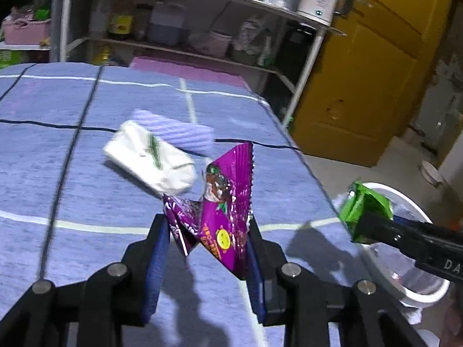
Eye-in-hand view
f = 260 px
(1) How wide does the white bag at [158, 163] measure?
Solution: 1.8 in.
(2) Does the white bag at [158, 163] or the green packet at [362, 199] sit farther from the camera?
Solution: The white bag.
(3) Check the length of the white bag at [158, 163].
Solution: 3.8 in.
